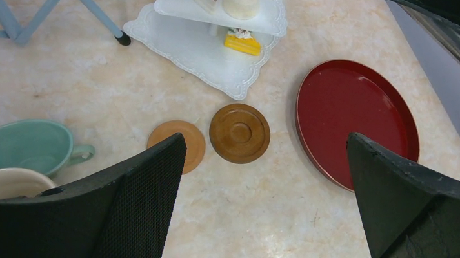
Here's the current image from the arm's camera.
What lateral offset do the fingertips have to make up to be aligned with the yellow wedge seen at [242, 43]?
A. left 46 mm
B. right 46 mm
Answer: A.
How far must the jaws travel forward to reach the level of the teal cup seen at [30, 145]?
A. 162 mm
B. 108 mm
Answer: B.
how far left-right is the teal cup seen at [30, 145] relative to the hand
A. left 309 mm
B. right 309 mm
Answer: A.
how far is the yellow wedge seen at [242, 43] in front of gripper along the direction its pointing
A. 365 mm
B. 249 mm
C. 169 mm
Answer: A.
